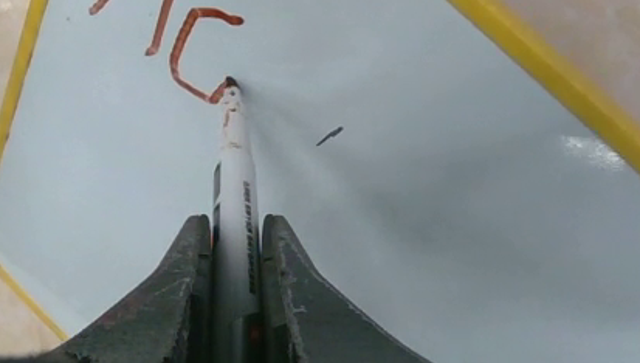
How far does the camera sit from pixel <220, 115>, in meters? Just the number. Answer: 0.189
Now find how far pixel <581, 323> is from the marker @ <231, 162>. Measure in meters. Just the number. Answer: 0.092
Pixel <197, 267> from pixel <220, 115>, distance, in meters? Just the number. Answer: 0.089
